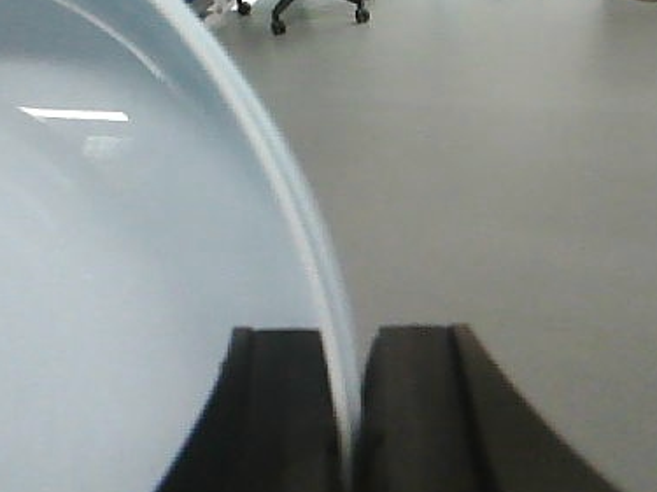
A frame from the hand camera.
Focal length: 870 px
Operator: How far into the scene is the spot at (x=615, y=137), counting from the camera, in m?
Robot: 2.37
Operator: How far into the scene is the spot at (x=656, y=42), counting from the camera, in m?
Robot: 2.95
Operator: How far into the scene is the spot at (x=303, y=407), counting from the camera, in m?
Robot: 0.10
